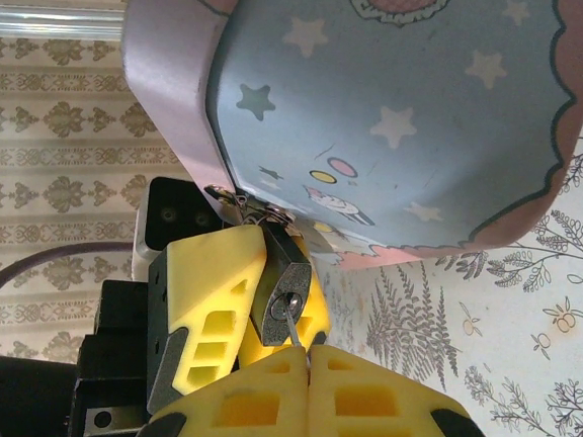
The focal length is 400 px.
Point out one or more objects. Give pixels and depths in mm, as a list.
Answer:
- pastel box (401, 95): 64 mm
- slim metal key (294, 332): 129 mm
- small dark padlock (285, 289): 122 mm

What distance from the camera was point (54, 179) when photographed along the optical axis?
73.8 centimetres

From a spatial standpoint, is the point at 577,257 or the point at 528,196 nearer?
the point at 528,196

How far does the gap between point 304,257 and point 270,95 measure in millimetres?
63

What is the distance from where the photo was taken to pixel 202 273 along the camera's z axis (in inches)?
5.07

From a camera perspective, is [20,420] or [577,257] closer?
[577,257]

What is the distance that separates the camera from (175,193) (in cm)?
21.3

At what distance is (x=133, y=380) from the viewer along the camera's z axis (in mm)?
160

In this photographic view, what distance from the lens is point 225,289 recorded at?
0.124 m

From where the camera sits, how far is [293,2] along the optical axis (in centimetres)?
6.4

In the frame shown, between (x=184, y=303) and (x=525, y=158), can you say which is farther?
(x=184, y=303)

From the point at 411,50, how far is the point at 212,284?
0.090m

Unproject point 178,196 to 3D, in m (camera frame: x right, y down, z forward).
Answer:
(-0.060, -0.012, 0.213)

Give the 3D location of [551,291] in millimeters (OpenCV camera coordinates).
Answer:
(99, 28, 147)

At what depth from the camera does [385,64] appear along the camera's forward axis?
2.50 inches

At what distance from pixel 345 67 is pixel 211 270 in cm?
8.3

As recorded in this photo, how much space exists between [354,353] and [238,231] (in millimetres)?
314

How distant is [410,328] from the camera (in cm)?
27.2
